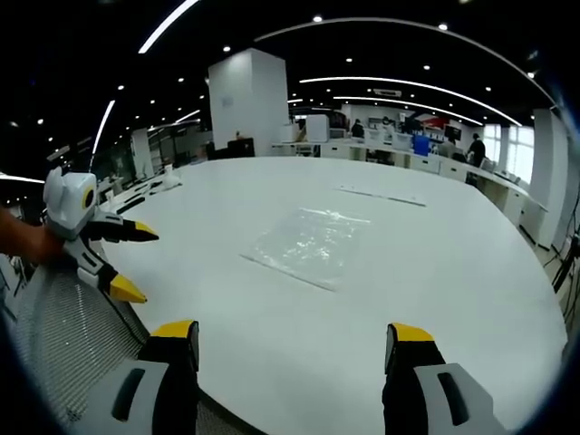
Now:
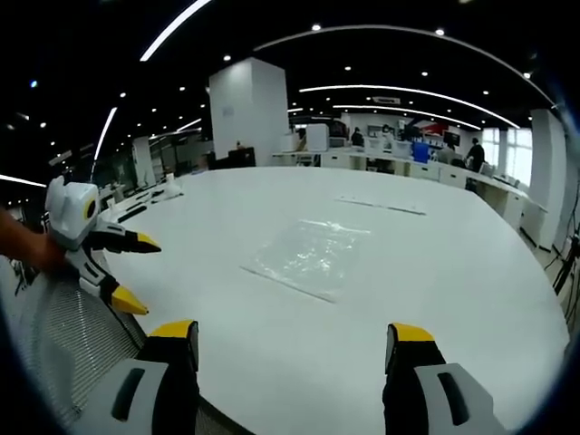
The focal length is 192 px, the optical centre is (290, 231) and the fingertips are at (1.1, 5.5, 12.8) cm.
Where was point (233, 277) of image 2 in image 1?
[232, 265]
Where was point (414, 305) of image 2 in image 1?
[413, 297]
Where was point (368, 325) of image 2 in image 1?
[367, 316]
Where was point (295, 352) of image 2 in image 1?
[295, 341]
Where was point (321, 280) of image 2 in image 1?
[320, 268]
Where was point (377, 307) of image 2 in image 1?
[376, 298]
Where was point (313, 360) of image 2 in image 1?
[312, 350]
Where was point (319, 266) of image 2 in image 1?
[318, 255]
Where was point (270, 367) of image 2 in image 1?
[270, 357]
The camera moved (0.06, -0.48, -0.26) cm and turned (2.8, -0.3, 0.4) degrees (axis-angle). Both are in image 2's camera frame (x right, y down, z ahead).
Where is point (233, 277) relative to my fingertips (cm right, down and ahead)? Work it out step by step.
Match in image 1: (232, 265)
Lens distortion: small
With the camera's turn undone = (232, 265) rotated by (-2.8, 0.3, -0.4) degrees = (233, 275)
Disparity in y = 275 - 277 = -2 px, too small to triangulate
Estimated depth ≈ 28.5 cm
Right of the camera ≈ -9.0 cm
Down from the camera ≈ 7.3 cm
From the fingertips = (right, down, depth) - fingertips = (-9.0, 7.3, 28.5) - (1.1, 5.5, 12.8) = (-10.1, 1.8, 15.7) cm
Would the fingertips close on that exact spot? no
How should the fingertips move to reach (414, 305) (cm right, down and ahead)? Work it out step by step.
Match in image 1: (413, 297)
Lens distortion: too large to triangulate
Estimated depth ≈ 20.1 cm
Right of the camera ≈ 16.4 cm
Down from the camera ≈ 9.9 cm
From the fingertips = (right, down, depth) - fingertips = (16.4, 9.9, 20.1) - (1.1, 5.5, 12.8) = (15.3, 4.4, 7.3) cm
Would the fingertips close on that exact spot? no
